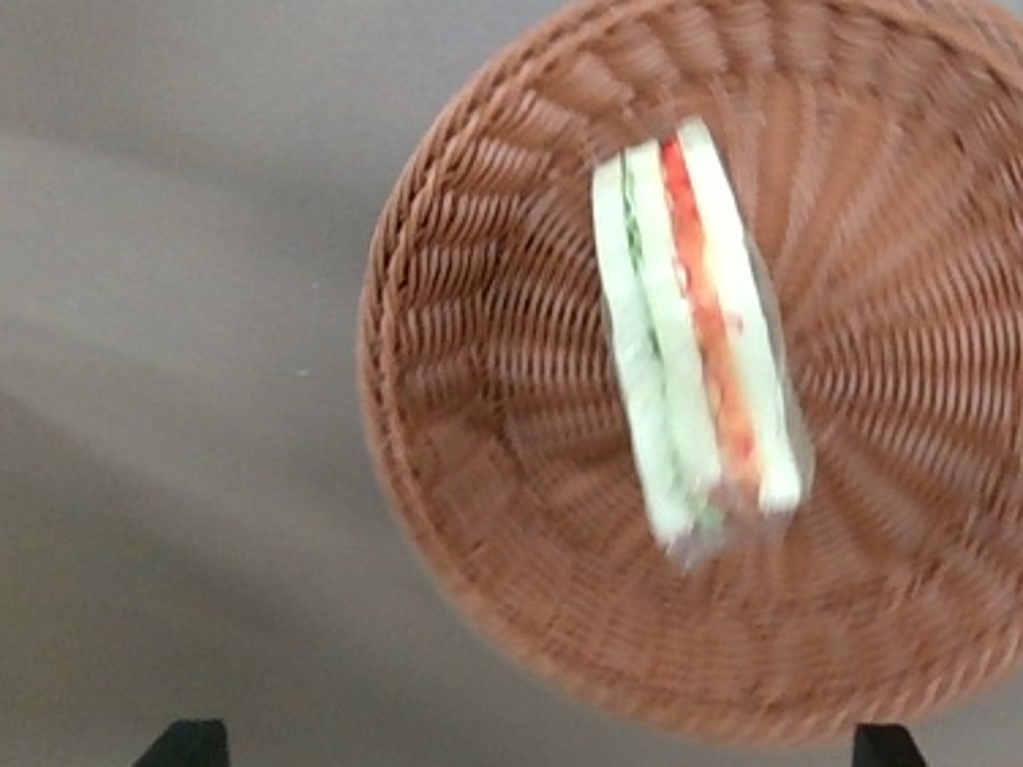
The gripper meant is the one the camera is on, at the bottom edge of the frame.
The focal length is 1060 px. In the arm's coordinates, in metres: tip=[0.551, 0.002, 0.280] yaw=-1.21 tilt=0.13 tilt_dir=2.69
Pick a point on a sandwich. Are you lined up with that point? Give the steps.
Sandwich: at (700, 346)
Where the gripper would land: (638, 428)
Offset right in the image ≈ 0.020 m
Offset up in the image ≈ 0.024 m
Image right, in the arm's axes = (cos(yaw), sin(yaw)) = (cos(-1.21), sin(-1.21)) = (0.353, -0.936)
Image up, in the arm's axes = (-sin(yaw), cos(yaw)) = (0.936, 0.353)
Move = offset right * image right + offset up * image up = 0.020 * (0.353, -0.936) + 0.024 * (0.936, 0.353) = (0.030, -0.010) m
New position = tip + move = (0.551, 0.002) + (0.030, -0.010) = (0.581, -0.008) m
Length of the move = sqrt(0.030^2 + (-0.010)^2) = 0.032 m
Lined up (within 0.02 m)? 0.032 >= 0.02, so no
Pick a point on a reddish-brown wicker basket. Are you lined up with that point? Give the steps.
Reddish-brown wicker basket: at (975, 278)
Where the gripper would land: (638, 428)
Offset right in the image ≈ 0.121 m
Offset up in the image ≈ 0.035 m
Image right, in the arm's axes = (cos(yaw), sin(yaw)) = (cos(-1.21), sin(-1.21)) = (0.353, -0.936)
Image up, in the arm's axes = (-sin(yaw), cos(yaw)) = (0.936, 0.353)
Move = offset right * image right + offset up * image up = 0.121 * (0.353, -0.936) + 0.035 * (0.936, 0.353) = (0.075, -0.101) m
New position = tip + move = (0.551, 0.002) + (0.075, -0.101) = (0.626, -0.099) m
Length of the move = sqrt(0.075^2 + (-0.101)^2) = 0.126 m
Lined up (within 0.02 m)? 0.126 >= 0.02, so no
